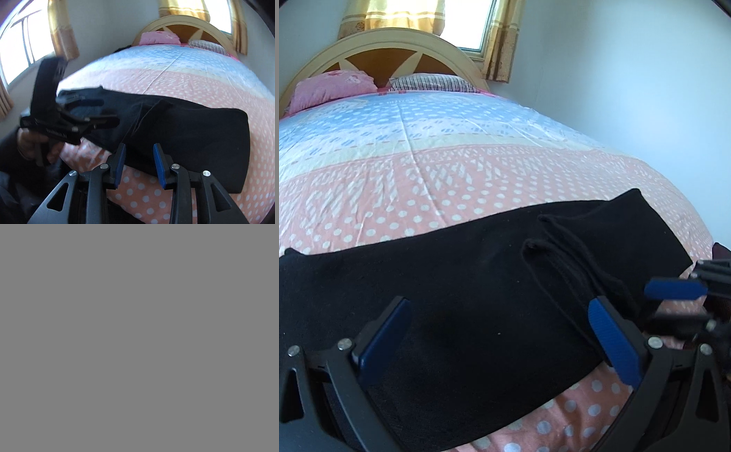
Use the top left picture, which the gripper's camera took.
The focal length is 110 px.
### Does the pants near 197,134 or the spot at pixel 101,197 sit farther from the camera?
The pants near 197,134

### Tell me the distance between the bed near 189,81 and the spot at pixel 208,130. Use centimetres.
24 cm

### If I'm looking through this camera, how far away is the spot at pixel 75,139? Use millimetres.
100 mm

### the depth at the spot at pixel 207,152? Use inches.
4 in

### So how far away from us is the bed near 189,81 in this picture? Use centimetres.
31 cm

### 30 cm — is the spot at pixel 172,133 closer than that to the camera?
Yes

